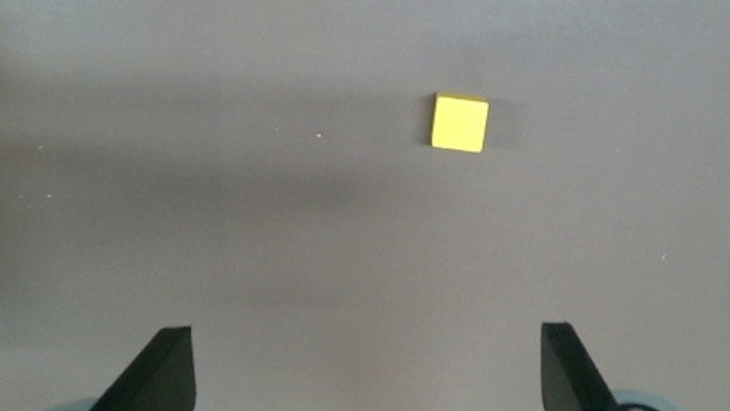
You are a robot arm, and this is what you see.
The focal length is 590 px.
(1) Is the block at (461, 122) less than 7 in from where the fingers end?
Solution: no
